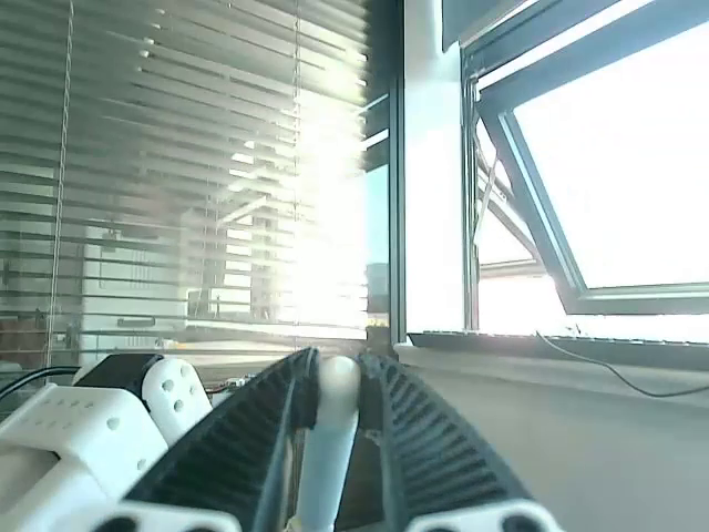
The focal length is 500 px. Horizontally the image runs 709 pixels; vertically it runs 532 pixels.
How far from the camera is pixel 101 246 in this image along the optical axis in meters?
0.679

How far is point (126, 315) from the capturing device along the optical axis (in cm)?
68.3

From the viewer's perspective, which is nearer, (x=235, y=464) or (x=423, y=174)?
(x=235, y=464)

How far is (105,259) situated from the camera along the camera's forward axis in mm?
680

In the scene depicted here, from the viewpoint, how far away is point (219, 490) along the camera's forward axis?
81mm

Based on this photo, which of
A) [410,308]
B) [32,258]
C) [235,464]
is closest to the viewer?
[235,464]

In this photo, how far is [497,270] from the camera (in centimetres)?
98.5

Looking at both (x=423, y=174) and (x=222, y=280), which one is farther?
(x=423, y=174)

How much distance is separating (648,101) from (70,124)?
807 mm

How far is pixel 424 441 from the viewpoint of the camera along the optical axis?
0.311ft

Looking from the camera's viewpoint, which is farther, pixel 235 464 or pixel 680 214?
pixel 680 214

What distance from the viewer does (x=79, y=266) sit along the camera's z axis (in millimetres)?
663

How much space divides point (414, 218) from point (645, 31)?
17.35 inches

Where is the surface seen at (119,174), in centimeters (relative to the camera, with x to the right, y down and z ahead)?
(-34.9, -12.8, 70.2)

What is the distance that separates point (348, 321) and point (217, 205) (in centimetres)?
28.9

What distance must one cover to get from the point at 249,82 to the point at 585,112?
0.547 metres

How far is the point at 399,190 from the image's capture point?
0.900m

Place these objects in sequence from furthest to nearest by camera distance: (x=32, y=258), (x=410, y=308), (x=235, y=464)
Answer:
(x=410, y=308)
(x=32, y=258)
(x=235, y=464)

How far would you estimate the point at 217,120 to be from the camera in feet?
2.567

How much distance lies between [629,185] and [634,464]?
44.6 centimetres

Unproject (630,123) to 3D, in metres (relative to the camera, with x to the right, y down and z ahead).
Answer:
(0.394, -0.214, 0.754)

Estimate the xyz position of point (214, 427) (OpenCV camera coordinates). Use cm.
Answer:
(-3.0, 3.1, 9.6)

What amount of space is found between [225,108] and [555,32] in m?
0.532
